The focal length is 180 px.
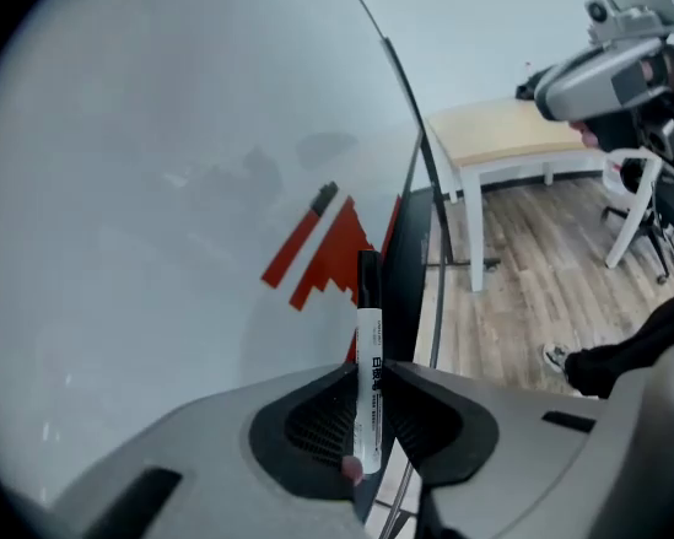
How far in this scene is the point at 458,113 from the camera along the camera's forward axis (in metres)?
0.690

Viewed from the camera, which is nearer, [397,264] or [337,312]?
[337,312]

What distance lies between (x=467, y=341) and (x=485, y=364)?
0.140 meters

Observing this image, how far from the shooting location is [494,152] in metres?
0.360

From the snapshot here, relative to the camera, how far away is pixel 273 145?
0.323 ft

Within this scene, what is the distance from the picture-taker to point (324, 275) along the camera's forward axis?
0.432ft

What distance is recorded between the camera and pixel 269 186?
0.098 meters

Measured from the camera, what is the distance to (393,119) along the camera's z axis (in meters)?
0.284

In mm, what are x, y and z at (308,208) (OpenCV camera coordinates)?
(-19, -41, 122)

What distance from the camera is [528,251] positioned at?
77.5 cm

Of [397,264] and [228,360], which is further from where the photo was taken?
[397,264]

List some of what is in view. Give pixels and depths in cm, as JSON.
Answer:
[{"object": "red drawing", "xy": [321, 257], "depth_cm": 12.9}, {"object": "whiteboard marker", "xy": [368, 361], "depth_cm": 10.8}, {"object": "black cap", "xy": [366, 278], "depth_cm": 12.0}]

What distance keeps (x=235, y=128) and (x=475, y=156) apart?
0.597 metres

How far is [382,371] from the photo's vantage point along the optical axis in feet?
0.341

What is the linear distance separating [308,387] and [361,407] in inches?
1.99

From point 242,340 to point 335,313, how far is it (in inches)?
2.79

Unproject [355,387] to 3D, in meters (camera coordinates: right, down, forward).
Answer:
(0.010, 0.073, 0.103)

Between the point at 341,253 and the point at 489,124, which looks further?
the point at 489,124
